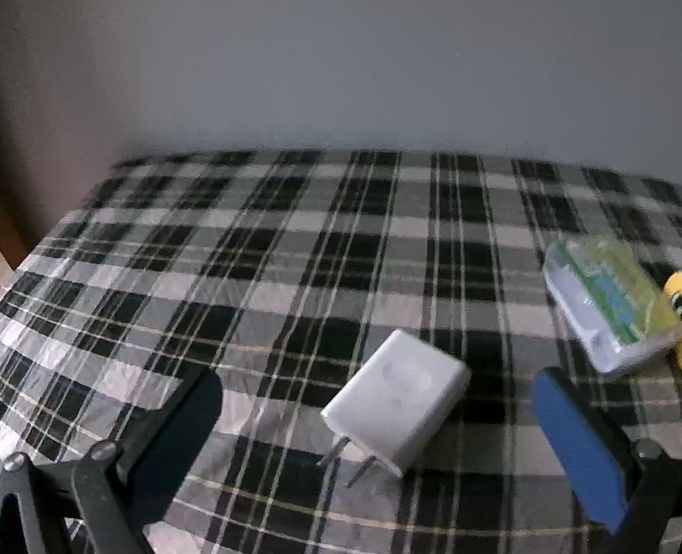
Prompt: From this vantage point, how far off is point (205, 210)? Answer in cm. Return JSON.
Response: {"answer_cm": 29.1}

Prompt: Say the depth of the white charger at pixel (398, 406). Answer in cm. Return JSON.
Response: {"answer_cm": 13.4}

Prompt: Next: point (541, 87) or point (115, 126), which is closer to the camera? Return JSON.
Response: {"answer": "point (541, 87)"}

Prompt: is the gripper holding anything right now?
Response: No, the jaws are open with nothing gripped between them.

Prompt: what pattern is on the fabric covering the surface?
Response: plaid check

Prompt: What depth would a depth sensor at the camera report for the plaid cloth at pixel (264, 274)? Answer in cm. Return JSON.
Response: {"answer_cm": 22.9}

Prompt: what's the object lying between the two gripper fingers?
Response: It's a white plug-in charger with two metal prongs.

